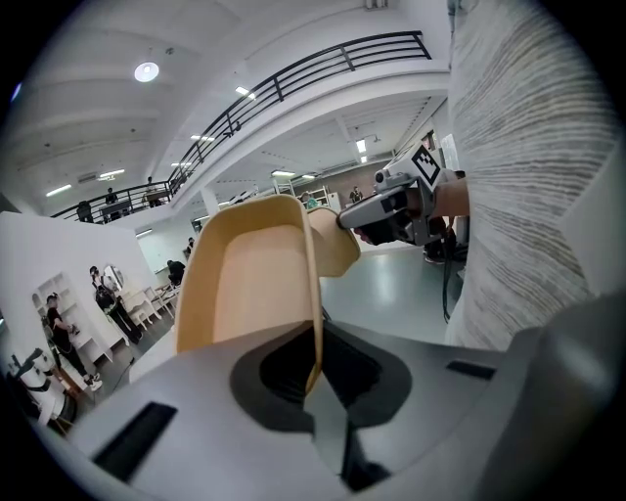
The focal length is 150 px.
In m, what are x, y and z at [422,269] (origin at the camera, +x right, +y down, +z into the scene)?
(1.553, 0.269, 1.769)

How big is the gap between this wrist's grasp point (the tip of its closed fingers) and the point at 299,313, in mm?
34

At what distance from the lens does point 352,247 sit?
0.23 meters

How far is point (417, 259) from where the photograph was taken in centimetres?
203.4

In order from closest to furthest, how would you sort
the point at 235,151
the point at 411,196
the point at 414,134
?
the point at 411,196 → the point at 235,151 → the point at 414,134

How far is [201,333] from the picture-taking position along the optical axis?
0.13 metres

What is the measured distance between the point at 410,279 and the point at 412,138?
15.909 ft

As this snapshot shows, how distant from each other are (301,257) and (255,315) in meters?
0.08

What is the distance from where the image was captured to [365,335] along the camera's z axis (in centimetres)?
7.9

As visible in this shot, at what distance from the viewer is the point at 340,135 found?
321.8 centimetres

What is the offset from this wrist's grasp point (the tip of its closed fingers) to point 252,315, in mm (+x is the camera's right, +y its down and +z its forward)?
(-69, 15, 32)

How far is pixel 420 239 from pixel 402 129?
5410 mm

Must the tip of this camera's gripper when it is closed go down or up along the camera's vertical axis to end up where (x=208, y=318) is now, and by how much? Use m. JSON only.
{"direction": "down", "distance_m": 0.024}

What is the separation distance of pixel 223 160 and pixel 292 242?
4028 mm

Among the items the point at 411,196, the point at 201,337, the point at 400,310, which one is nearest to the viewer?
the point at 201,337

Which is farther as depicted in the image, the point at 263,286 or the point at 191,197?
the point at 191,197

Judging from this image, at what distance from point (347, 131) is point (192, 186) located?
15.053ft

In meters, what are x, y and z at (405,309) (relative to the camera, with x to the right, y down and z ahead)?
(0.994, 0.627, 1.336)

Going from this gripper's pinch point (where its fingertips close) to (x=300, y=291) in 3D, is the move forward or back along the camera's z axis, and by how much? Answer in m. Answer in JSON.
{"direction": "forward", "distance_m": 0.035}

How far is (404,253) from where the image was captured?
238.7 cm

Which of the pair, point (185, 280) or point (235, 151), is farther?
point (235, 151)

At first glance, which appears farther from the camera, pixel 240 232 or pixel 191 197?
pixel 191 197

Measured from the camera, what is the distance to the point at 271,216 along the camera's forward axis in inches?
6.46

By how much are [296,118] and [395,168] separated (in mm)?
2825

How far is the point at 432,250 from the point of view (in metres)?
1.65

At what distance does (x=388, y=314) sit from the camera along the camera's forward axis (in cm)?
140.0

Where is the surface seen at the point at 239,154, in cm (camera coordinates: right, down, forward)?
(-156.6, -210.1, 268.4)
